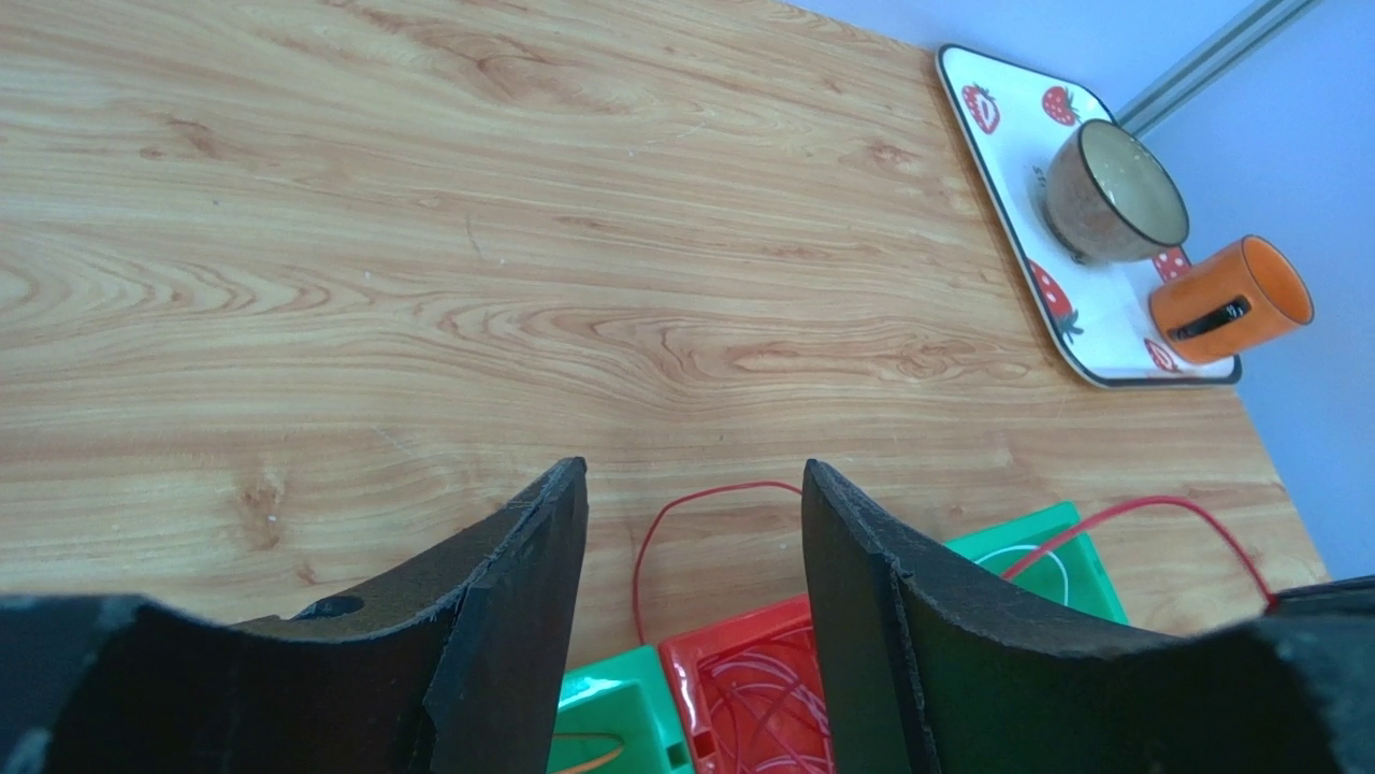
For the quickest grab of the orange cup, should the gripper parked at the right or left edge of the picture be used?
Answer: right
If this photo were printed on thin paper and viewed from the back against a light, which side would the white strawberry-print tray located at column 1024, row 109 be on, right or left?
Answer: left
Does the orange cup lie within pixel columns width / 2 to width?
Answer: yes
